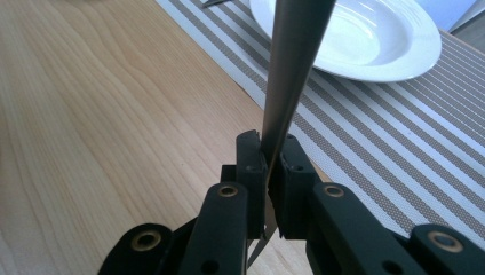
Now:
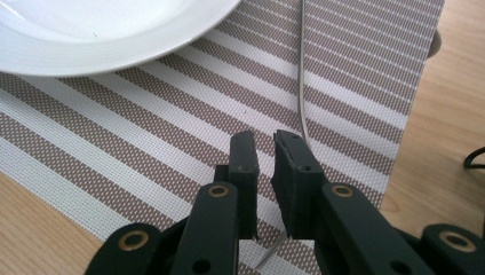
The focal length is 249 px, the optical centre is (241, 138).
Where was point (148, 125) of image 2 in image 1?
[350, 120]
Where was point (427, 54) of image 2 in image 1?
out of view
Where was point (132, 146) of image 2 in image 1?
[340, 128]
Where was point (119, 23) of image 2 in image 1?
[336, 57]
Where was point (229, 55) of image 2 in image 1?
[401, 98]
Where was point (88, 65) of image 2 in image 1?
[349, 75]
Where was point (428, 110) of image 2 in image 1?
out of view
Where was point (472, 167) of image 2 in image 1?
out of view
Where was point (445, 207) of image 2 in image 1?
out of view
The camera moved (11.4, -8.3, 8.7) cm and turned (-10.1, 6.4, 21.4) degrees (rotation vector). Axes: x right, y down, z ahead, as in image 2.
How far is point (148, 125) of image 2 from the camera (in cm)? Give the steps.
In image 1: (350, 120)
Lens distortion: small
Corrected for the turn = (350, 120) rotated by (10.1, -6.4, -21.4) degrees = (301, 43)
Disparity in x = 301 - 148 = 153 px
Pixels from centre = 301 - 241 = 60 px
Depth = (focal length * move right - pixels from centre * move ahead) / disparity = (249 * 11.4 - 60 * 8.7) / 153 = (2838.6 - 522) / 153 = 2316.6 / 153 = 15.1 cm
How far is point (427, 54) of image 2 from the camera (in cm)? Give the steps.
In image 1: out of view, so can't triangulate
Depth by eye ≈ 18.2 cm
